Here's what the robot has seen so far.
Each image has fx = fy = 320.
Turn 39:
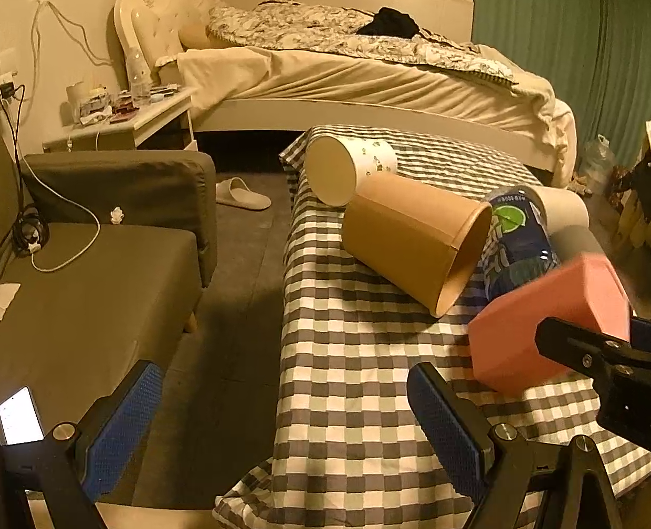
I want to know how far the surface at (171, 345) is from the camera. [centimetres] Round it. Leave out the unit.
55
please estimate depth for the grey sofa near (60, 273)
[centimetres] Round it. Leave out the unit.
48
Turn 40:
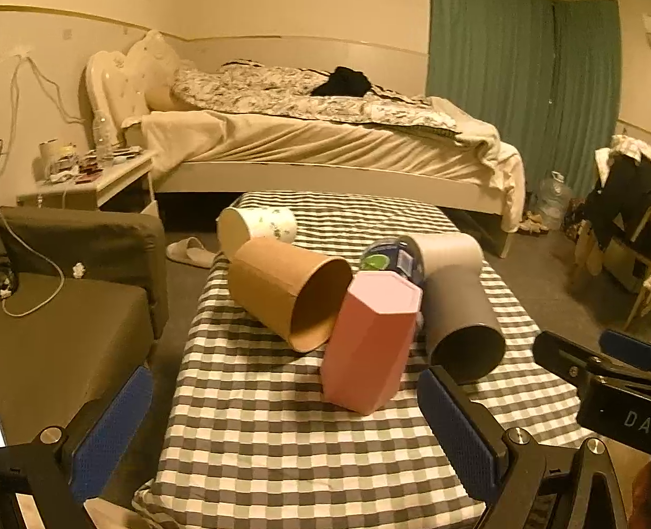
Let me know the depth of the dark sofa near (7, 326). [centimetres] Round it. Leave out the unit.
44
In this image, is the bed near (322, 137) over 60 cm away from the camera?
Yes.
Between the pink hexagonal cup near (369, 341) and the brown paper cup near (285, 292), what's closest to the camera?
pink hexagonal cup
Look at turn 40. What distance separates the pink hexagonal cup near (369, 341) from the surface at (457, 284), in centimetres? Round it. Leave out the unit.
13
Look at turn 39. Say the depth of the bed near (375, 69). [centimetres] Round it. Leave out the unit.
108
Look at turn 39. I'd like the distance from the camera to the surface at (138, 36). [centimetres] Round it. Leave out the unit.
92
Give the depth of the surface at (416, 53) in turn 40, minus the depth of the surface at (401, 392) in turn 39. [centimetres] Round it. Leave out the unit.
218
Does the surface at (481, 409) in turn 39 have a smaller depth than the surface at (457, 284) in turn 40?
Yes.
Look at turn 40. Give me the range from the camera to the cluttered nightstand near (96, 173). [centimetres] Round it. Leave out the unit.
82
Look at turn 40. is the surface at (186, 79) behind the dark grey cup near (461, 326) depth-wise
Yes.
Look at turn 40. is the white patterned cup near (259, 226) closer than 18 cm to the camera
No.
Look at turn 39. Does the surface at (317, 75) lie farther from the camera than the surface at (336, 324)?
Yes.
